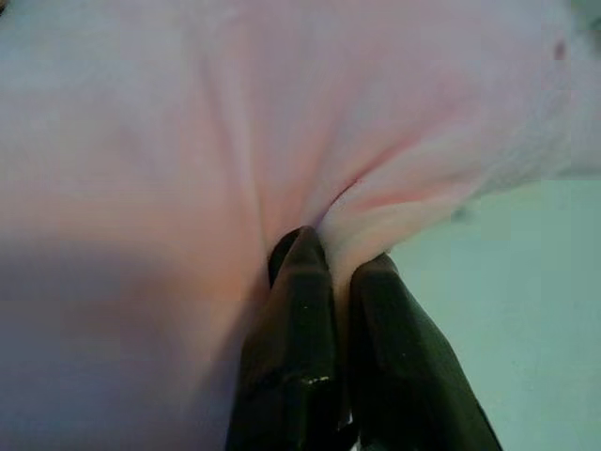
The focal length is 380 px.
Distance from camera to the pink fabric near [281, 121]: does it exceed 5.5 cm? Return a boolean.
True
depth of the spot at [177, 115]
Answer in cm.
9.4
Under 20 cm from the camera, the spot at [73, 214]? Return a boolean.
True
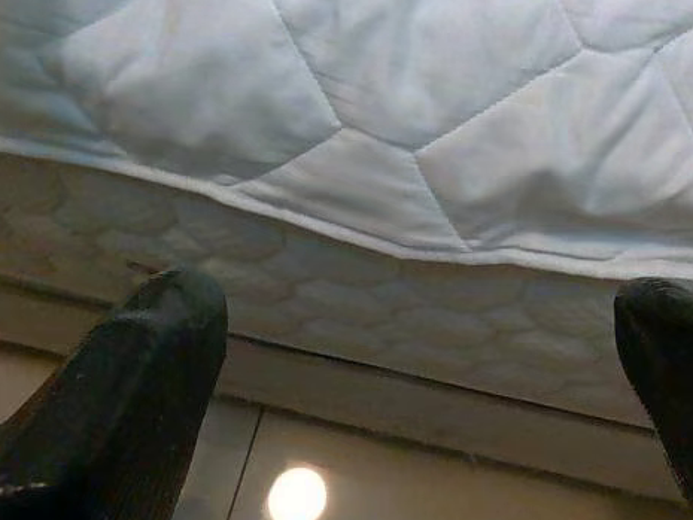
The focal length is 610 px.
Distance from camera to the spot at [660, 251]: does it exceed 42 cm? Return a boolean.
False
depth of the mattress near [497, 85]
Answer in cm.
26.5
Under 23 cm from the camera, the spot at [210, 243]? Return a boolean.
False
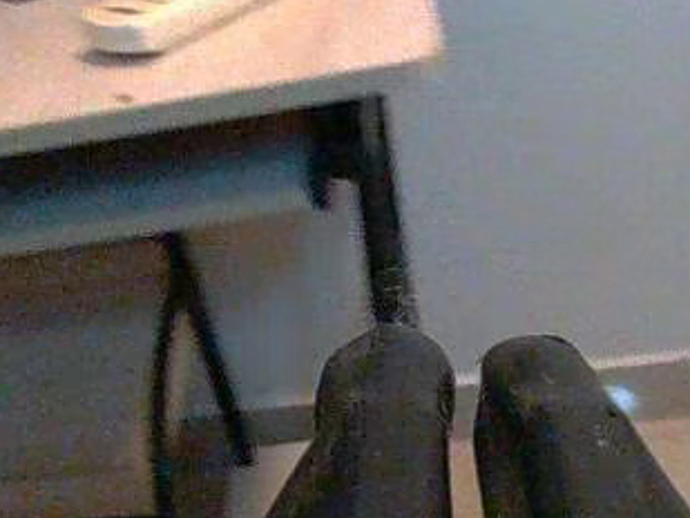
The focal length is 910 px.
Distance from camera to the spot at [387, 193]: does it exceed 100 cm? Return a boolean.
False
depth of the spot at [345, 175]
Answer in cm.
46.3
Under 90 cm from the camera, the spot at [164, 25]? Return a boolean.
True
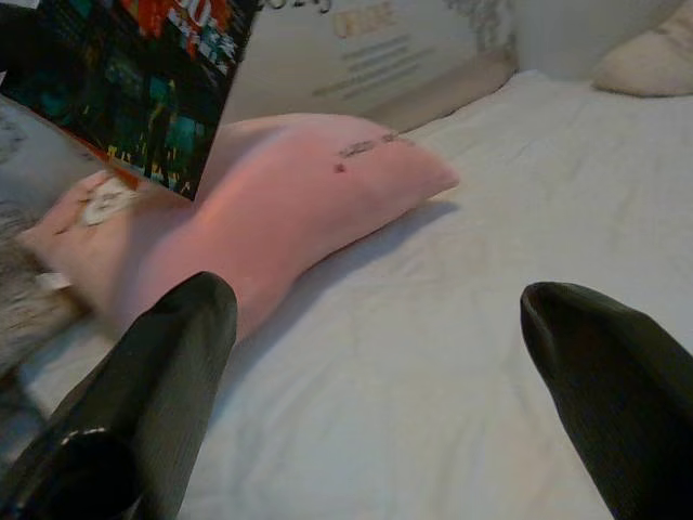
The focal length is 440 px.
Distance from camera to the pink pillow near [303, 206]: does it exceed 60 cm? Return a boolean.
False
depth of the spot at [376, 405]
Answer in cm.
31.7
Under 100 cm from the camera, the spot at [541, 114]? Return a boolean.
True
